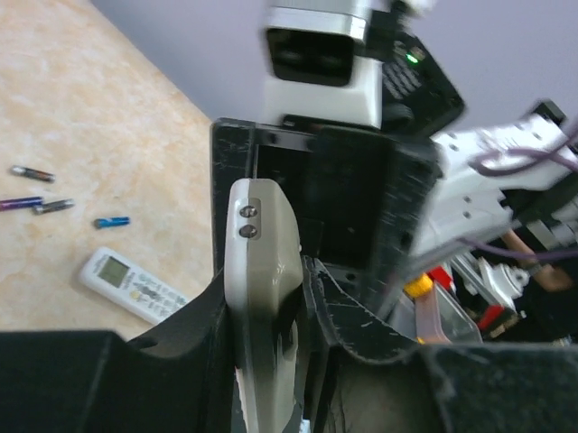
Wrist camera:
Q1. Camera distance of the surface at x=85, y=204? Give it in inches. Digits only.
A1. 17.9

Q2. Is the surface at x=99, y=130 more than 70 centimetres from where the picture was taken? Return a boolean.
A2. false

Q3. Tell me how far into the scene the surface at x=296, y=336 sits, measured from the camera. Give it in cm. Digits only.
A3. 12.0

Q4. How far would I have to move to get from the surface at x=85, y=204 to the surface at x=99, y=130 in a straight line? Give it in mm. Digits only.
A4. 135

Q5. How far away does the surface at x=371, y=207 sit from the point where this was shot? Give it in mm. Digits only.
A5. 196

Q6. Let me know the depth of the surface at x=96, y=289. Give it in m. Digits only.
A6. 0.395

